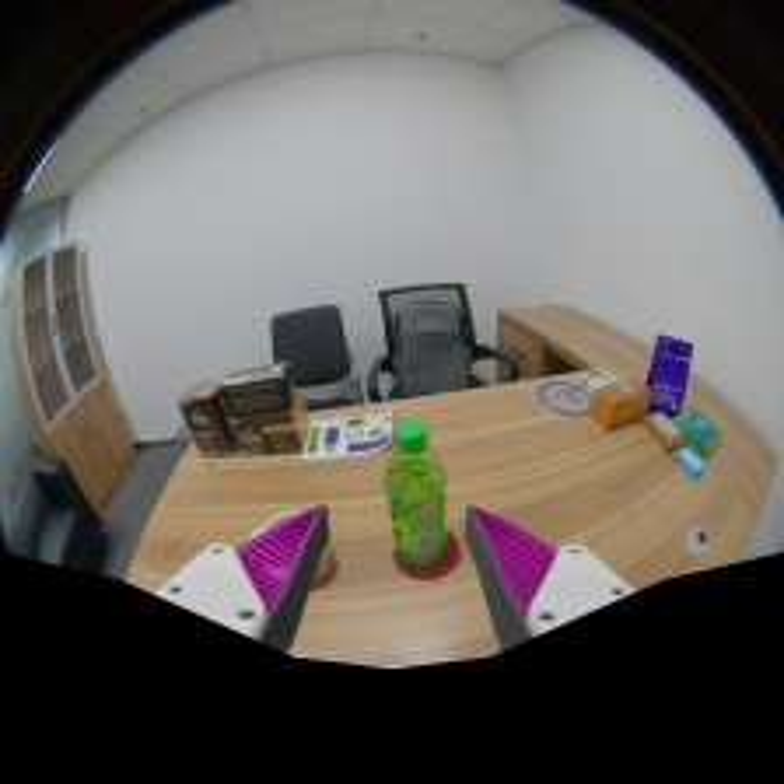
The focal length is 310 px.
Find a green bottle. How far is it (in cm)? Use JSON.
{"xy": [418, 498], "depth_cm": 27.5}
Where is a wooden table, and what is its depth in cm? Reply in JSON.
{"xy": [526, 456], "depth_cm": 50.1}
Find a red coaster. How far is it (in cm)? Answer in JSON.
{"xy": [439, 568], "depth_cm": 33.2}
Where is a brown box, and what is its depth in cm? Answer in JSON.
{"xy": [621, 407], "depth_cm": 48.9}
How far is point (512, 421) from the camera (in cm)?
60.1
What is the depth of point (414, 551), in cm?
31.9
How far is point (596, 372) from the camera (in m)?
0.739
